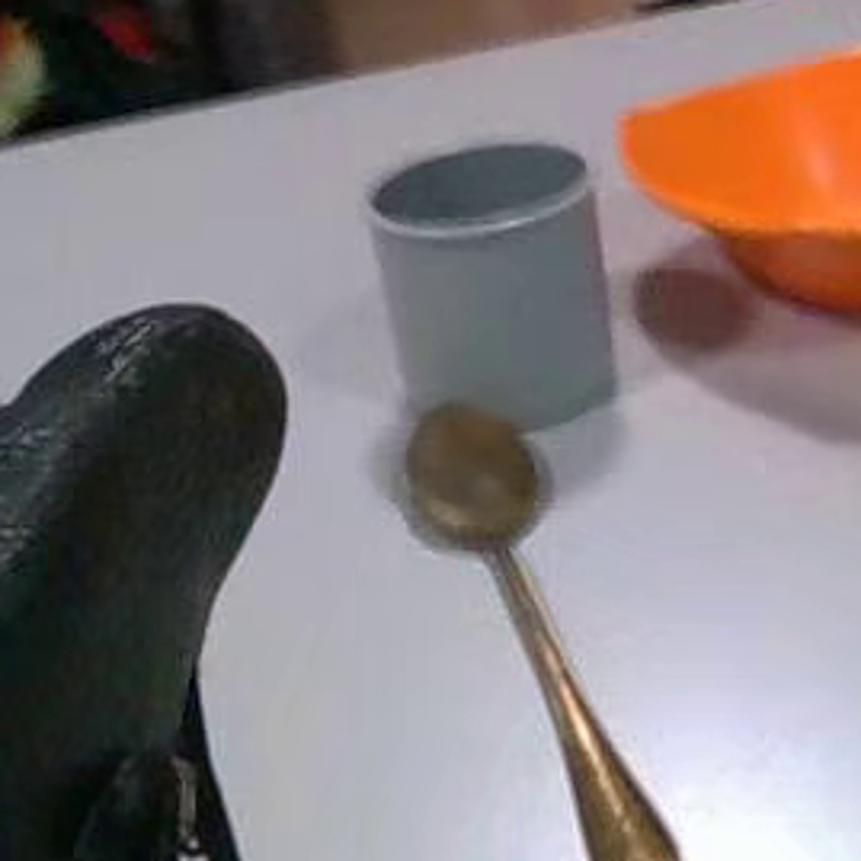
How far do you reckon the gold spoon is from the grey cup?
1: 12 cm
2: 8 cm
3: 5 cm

1

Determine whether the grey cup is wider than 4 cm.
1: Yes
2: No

1

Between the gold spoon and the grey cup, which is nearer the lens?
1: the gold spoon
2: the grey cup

1

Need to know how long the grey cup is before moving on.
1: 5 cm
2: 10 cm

2

